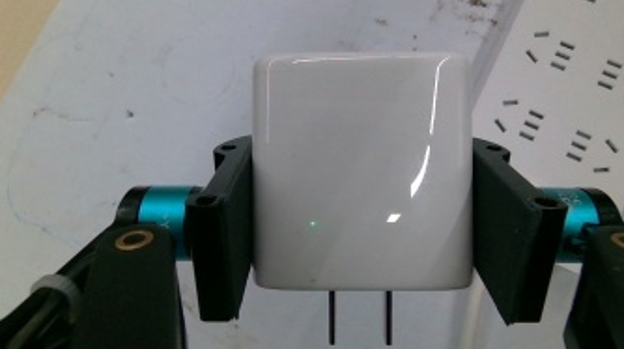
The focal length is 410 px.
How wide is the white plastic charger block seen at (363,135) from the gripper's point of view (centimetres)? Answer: roughly 4.7 centimetres
